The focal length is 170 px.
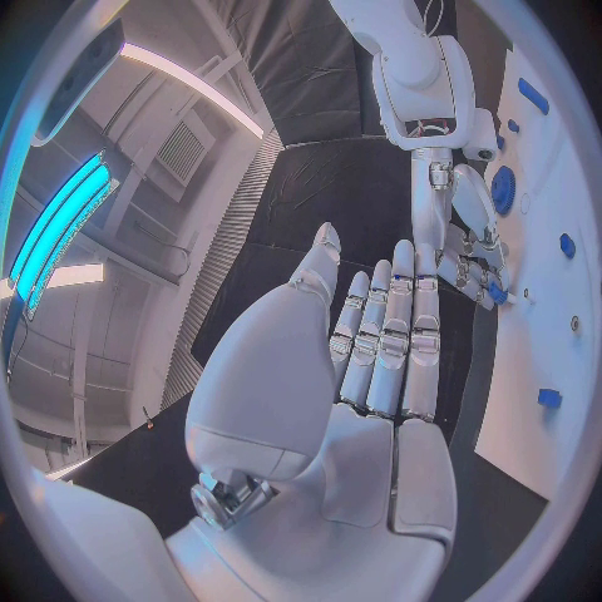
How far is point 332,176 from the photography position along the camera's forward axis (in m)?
0.950

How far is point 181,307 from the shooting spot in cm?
132.3

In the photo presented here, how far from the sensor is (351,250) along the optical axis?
0.789 metres

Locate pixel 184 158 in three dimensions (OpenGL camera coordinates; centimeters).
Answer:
(-126.8, 123.9, -129.4)

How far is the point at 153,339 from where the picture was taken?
1.296m

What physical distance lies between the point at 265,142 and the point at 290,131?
1.883 ft

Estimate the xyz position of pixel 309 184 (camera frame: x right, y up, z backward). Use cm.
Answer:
(3.4, 62.5, -101.4)

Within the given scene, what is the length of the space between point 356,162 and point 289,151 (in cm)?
64.3

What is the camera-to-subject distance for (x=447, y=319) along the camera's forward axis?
52.9 cm

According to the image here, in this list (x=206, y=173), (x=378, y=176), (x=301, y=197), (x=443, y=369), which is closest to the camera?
(x=443, y=369)

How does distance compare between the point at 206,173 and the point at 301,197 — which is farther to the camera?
the point at 206,173

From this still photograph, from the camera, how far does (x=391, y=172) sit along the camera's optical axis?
2.589 feet

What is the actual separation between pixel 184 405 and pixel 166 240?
1.535m

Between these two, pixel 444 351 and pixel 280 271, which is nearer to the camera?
pixel 444 351

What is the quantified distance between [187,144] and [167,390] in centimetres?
199.2

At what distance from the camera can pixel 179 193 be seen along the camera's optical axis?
142.4 cm

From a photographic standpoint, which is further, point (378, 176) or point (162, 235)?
point (162, 235)

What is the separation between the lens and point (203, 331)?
103.2 cm

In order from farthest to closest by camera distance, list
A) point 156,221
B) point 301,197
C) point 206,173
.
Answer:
point 206,173 → point 156,221 → point 301,197

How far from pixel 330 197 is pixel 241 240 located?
692 mm

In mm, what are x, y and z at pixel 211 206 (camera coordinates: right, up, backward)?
(-954, 804, -1490)

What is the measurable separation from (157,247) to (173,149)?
0.840 meters

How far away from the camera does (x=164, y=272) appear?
1370mm
